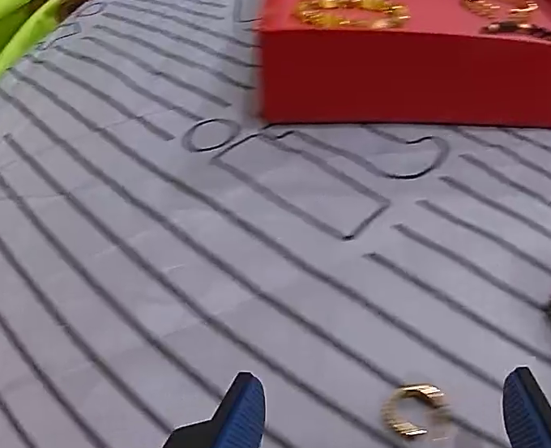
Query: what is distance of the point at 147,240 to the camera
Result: ~0.190 m.
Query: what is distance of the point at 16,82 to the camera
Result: ~0.295 m.
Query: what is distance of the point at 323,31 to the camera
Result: ~0.198 m.
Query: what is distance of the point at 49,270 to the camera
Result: ~0.183 m.
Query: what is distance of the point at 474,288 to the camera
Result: ~0.165 m.
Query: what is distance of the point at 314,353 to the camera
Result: ~0.153 m.
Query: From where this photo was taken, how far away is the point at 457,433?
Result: ~0.129 m.
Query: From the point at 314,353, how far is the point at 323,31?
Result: ~0.130 m.
